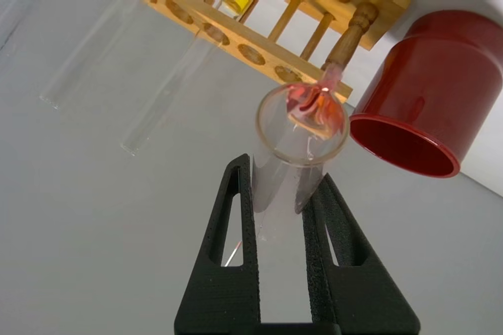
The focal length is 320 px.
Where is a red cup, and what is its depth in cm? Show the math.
Pixel: (428, 99)
Edges: (383, 62), (486, 115)
Size in pixels = sqrt((486 - 383)**2 + (115 - 62)**2) = 116 px
True size ~ 7.4 cm
Distance = focal length * true size / size in pixels = 320 * 7.4 / 116 = 20.4 cm
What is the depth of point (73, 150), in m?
0.442
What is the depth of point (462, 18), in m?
0.204
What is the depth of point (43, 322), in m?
0.445
